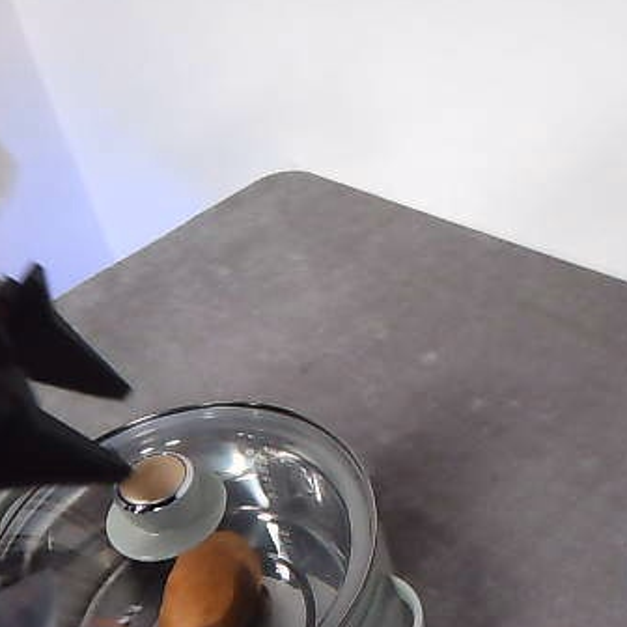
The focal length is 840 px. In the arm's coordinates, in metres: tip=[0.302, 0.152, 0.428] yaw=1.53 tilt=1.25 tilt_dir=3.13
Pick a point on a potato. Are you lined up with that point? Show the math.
Potato: at (211, 599)
Going straight down, the gripper lands: below the picture
Error right in the picture ≈ -0.109 m
Error up in the picture ≈ 0.233 m
Picture right, in the arm's axes = (cos(yaw), sin(yaw)) = (cos(1.53), sin(1.53)) = (0.041, 0.999)
Picture up, in the arm's axes = (-sin(yaw), cos(yaw)) = (-0.999, 0.041)
Move = error right × picture right + error up × picture up = -0.109 × (0.041, 0.999) + 0.233 × (-0.999, 0.041) = (-0.237, -0.099) m
Target = tip + move = (0.302, 0.152) + (-0.237, -0.099) = (0.065, 0.053) m
Length of the move = √((-0.237)² + (-0.099)²) = 0.257 m
Lined up (within 0.02 m)? 0.257 ≥ 0.02, so no
